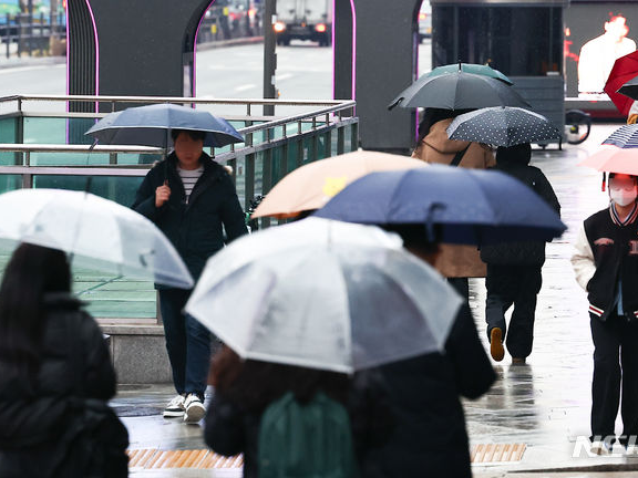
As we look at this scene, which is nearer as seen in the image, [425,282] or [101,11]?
[425,282]

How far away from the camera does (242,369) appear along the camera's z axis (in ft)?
27.5

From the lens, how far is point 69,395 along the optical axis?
9654 millimetres

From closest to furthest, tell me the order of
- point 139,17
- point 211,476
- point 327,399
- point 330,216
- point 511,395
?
point 327,399, point 330,216, point 211,476, point 511,395, point 139,17

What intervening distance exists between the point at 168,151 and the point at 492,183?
1007 centimetres

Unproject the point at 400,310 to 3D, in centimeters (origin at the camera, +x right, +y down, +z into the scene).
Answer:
(22, 19, 831)

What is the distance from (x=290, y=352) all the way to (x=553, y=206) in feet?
35.9

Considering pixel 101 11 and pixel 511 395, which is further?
pixel 101 11

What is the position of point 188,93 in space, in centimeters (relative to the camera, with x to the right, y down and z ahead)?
(-192, -215, 4633)

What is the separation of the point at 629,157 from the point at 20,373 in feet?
21.9

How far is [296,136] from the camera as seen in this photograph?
27205mm

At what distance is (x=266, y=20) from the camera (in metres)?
40.9

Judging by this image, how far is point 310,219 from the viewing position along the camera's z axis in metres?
8.85

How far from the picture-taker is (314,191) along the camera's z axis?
12063mm

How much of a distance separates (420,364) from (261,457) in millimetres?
997

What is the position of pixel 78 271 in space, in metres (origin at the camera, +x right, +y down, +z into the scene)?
(-1.64, 0.22, 21.39)

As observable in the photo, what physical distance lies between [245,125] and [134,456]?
56.8 ft

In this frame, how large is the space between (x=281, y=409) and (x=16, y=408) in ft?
5.03

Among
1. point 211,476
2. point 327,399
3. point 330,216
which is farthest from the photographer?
point 211,476

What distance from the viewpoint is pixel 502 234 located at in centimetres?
1032

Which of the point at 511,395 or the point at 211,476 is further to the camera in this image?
the point at 511,395

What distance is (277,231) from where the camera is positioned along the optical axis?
8579 mm

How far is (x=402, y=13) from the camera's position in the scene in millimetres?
50523
